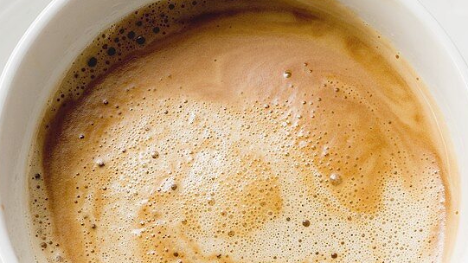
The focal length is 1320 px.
<question>What is the depth value of the white coffee cup, in centimeters? Roughly is fine. Tell me briefly.</question>
<answer>Depth: 26 cm.</answer>
